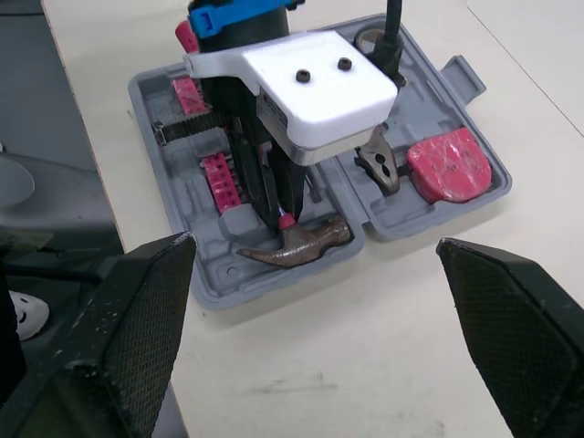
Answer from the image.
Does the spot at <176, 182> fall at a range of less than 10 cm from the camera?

no

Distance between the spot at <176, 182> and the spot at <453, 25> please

around 31.9 cm

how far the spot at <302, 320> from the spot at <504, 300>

around 17.9 cm

